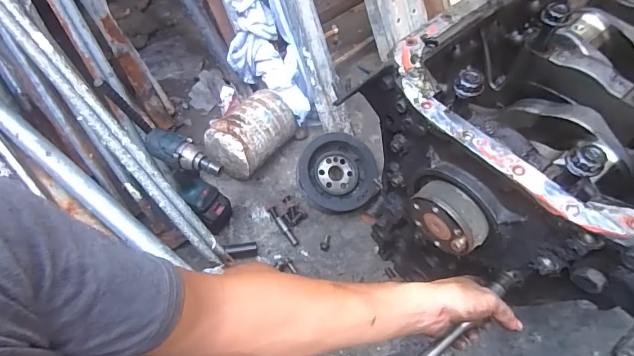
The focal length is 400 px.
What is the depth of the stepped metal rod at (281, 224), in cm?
95.3
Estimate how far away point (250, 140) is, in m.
0.97
